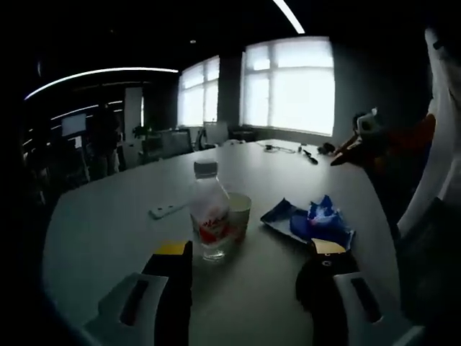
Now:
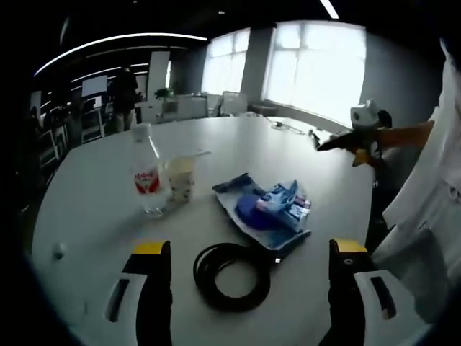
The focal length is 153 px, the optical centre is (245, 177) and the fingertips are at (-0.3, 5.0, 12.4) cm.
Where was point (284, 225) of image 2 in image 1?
[338, 232]
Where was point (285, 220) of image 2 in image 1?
[338, 227]
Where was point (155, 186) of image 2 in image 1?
[227, 230]
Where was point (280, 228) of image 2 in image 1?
[335, 235]
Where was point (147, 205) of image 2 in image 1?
[208, 252]
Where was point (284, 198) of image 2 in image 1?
[324, 212]
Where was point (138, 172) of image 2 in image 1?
[209, 219]
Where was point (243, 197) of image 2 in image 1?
[292, 220]
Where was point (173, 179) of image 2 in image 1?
[235, 218]
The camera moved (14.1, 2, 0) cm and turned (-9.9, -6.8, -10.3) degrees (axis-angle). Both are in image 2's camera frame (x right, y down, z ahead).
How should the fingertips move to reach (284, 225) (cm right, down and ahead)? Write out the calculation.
In image 1: (338, 232)
Lens distortion: too large to triangulate
Depth ~ 27.3 cm
Right of the camera ~ 7.3 cm
Down from the camera ~ 9.0 cm
From the fingertips = (right, down, depth) - fingertips = (7.3, 9.0, 27.3) - (-0.3, 5.0, 12.4) = (7.6, 4.0, 14.9) cm
Would closing now pinch that exact spot? no
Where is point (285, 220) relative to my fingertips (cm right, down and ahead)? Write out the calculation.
In image 1: (338, 227)
Lens distortion: too large to triangulate
Depth ~ 27.1 cm
Right of the camera ~ 7.4 cm
Down from the camera ~ 7.9 cm
From the fingertips = (right, down, depth) - fingertips = (7.4, 7.9, 27.1) - (-0.3, 5.0, 12.4) = (7.7, 2.9, 14.7) cm
Would closing now pinch that exact spot? no
